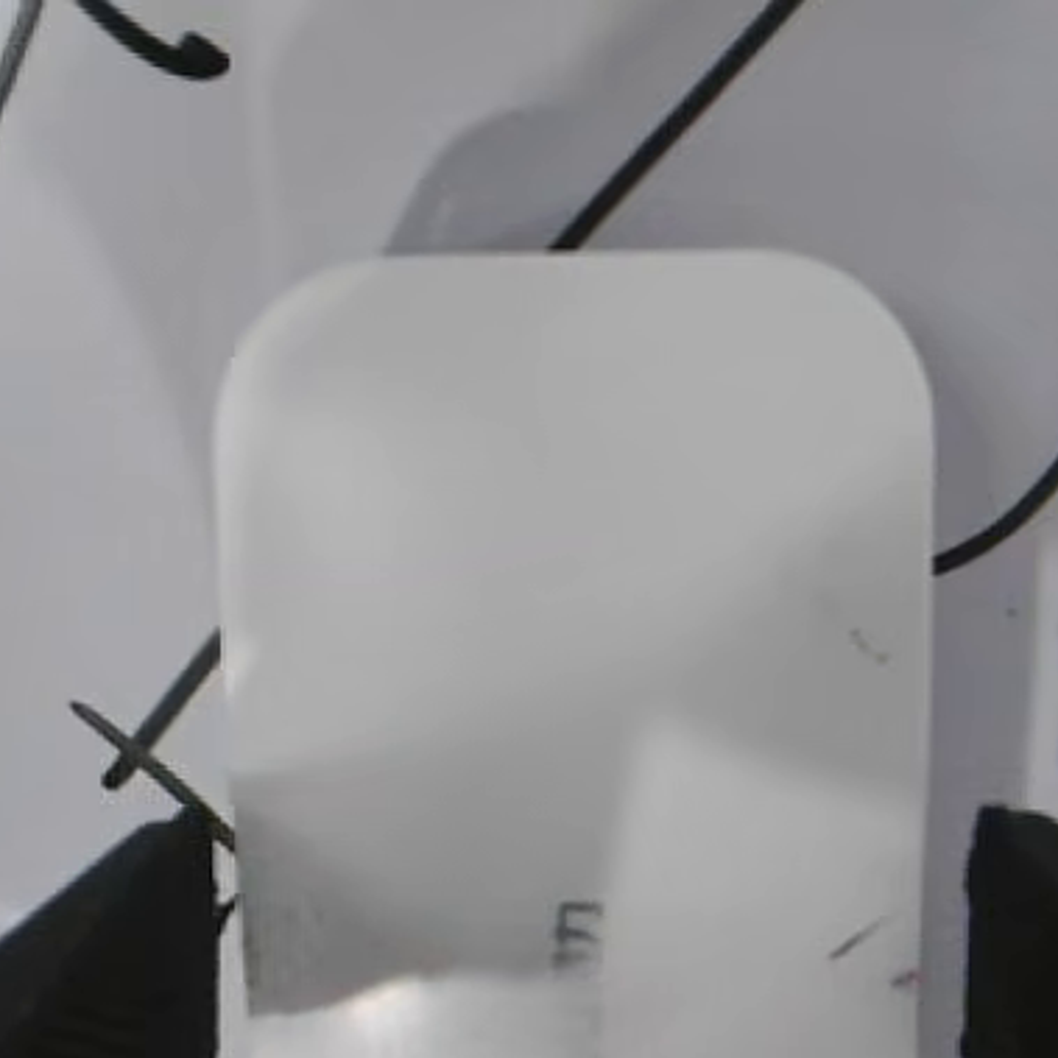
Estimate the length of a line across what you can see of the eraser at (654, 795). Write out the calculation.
Actual size ≈ 5.9 cm
Edge pixels: (230, 795), (925, 795)
Size in pixels = 925 − 230 = 695 px
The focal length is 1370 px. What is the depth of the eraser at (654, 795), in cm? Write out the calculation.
Distance from the camera = focal length × actual size / size in pixels = 1370 × 5.9 / 695 = 11.6 cm
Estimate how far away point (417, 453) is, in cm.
11.2
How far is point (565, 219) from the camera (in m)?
0.140
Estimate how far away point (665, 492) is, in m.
0.112
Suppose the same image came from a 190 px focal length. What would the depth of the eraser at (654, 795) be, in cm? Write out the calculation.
Distance from the camera = focal length × actual size / size in pixels = 190 × 5.9 / 695 = 1.6 cm
